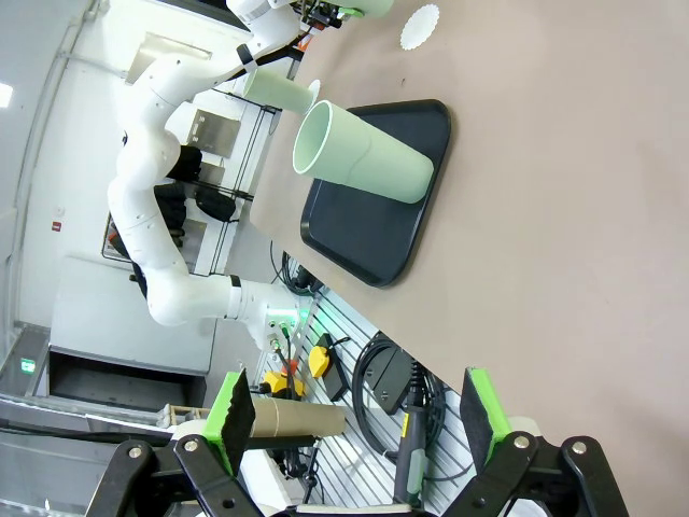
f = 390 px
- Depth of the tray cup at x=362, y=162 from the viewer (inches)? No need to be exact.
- 16 inches.
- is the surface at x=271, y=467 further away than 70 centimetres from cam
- Yes.
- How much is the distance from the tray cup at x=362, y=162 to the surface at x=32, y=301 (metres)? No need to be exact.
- 4.87 metres.
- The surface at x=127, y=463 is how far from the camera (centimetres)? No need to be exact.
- 8 centimetres.
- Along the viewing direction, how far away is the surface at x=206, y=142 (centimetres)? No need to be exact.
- 383 centimetres.
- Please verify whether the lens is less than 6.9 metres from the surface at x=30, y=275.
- Yes.
